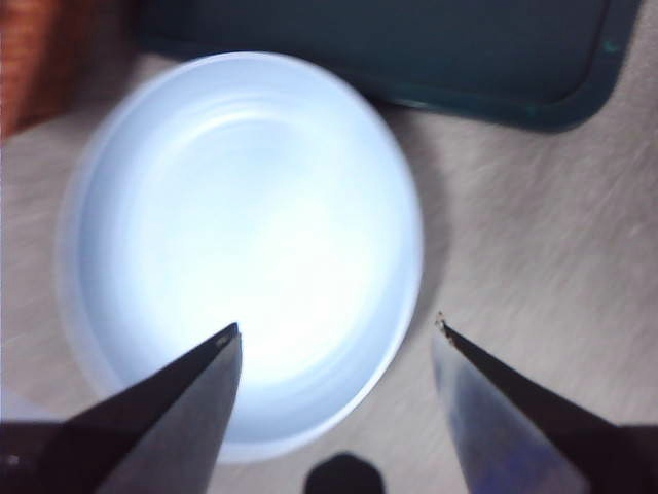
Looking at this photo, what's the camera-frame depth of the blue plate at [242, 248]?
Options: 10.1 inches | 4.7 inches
10.1 inches
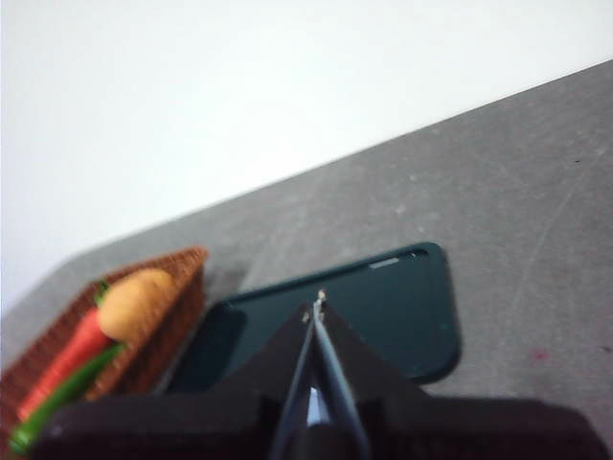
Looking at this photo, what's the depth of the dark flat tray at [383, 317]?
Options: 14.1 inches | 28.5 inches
14.1 inches
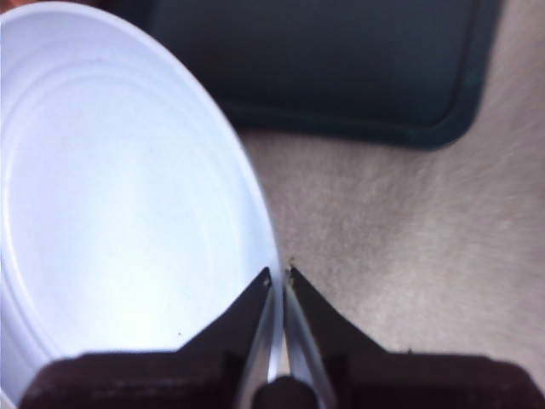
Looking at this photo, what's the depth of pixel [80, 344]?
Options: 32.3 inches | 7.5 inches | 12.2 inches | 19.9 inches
7.5 inches
